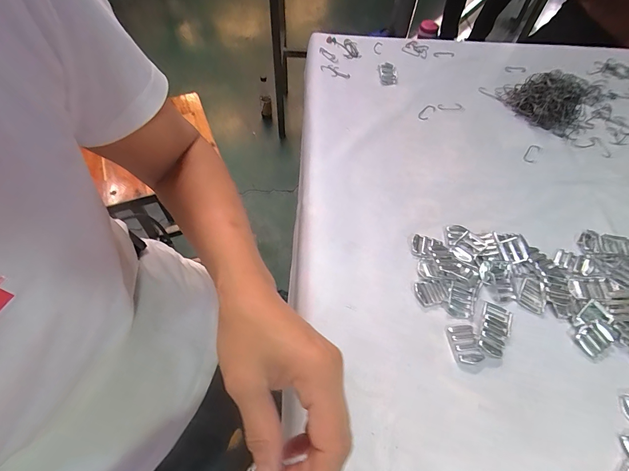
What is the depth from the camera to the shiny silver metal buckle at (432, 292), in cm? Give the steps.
Edges: (413, 293), (447, 293)
Real span parallel to the image plane ≈ 3.9 cm
Span in the image = 447 - 413 = 34 px
Focal length ≈ 330 px
Distance = focal length × real span / span in the image = 330 × 3.9 / 34 = 37.9 cm
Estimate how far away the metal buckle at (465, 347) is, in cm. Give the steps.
Edges: (456, 325), (473, 365)
Real span parallel to the image plane ≈ 4.6 cm
Span in the image = √((473 - 456)² + (365 - 325)²) = 43 px
Distance = focal length × real span / span in the image = 330 × 4.6 / 43 = 35.3 cm
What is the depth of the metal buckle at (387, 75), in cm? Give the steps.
Edges: (387, 62), (387, 86)
Real span parallel to the image plane ≈ 4.4 cm
Span in the image = 86 - 62 = 24 px
Distance = focal length × real span / span in the image = 330 × 4.4 / 24 = 60.5 cm
